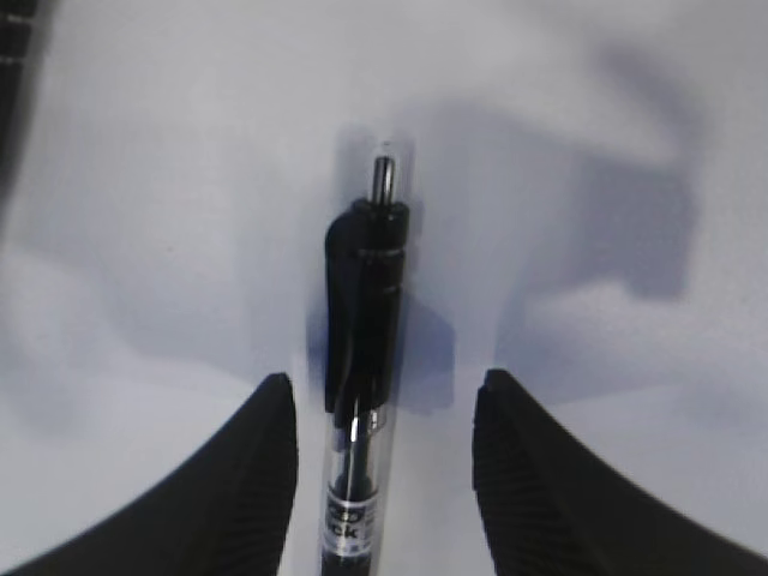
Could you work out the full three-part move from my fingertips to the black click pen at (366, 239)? 0.3 centimetres left / 3.2 centimetres up / 0.2 centimetres forward.
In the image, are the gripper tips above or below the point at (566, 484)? Above.
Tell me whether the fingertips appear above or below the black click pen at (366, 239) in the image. Below.
